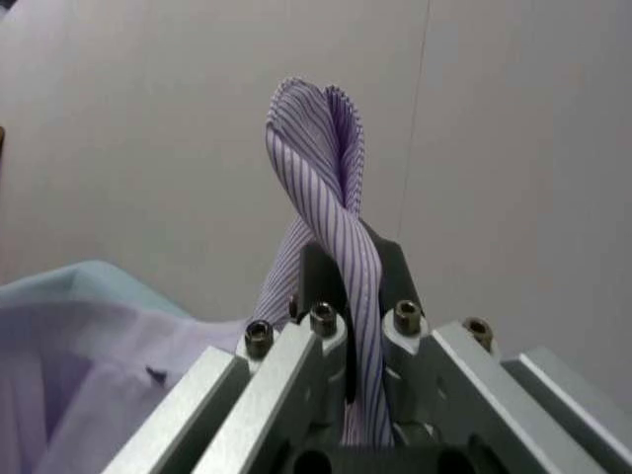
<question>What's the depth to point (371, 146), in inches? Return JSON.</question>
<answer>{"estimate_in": 20.0}</answer>
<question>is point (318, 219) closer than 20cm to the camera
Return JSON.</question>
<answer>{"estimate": true}</answer>
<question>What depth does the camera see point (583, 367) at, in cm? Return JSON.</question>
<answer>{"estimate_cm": 39.3}</answer>
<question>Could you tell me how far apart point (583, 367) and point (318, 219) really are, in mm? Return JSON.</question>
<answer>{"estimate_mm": 451}</answer>
